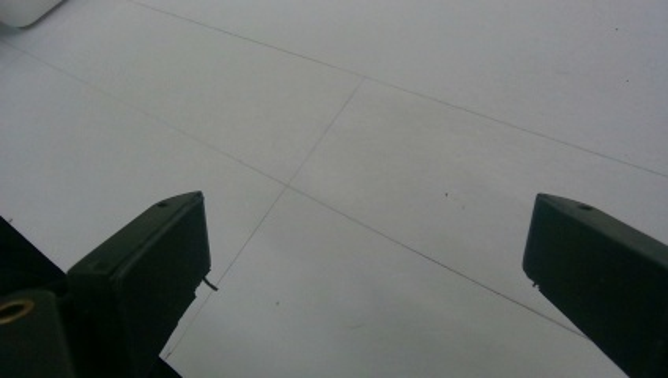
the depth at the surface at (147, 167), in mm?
227 millimeters
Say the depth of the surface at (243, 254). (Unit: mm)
188 millimeters
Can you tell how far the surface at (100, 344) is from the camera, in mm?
60 millimeters
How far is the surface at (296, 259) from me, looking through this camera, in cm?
18.2 centimeters
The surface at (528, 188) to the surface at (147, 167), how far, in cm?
23.1 centimeters
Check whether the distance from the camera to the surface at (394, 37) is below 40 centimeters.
yes
